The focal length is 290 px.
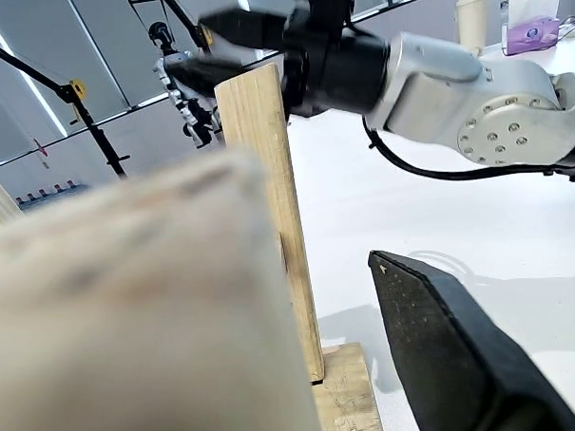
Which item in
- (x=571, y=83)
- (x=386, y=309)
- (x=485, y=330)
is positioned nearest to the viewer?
(x=485, y=330)

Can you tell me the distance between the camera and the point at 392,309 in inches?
3.31

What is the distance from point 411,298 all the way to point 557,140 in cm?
20.2

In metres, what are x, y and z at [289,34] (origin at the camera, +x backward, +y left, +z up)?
(-0.202, -0.001, 0.121)

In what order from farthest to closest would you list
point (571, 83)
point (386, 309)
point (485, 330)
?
1. point (571, 83)
2. point (386, 309)
3. point (485, 330)

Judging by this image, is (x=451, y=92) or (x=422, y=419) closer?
(x=422, y=419)

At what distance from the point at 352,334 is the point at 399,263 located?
8.30 inches

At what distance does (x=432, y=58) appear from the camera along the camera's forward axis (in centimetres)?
19.6

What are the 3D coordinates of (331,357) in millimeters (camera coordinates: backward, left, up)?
(-243, -38, -123)

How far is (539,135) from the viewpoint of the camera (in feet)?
0.638

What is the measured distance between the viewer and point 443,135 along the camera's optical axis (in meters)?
0.209

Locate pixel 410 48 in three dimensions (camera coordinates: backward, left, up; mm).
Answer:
(-198, -80, 109)

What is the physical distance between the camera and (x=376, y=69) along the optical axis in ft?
0.665

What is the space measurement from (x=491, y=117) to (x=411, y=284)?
0.174m

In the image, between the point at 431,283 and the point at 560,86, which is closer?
the point at 431,283

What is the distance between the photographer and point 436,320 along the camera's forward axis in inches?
2.46

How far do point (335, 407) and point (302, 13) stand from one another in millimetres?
277

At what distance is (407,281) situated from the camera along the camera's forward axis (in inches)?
2.97

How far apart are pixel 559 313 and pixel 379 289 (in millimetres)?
241

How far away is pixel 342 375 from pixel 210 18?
0.301 metres

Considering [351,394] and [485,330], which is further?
[351,394]

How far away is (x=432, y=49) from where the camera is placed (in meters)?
0.200

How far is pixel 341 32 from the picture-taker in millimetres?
197
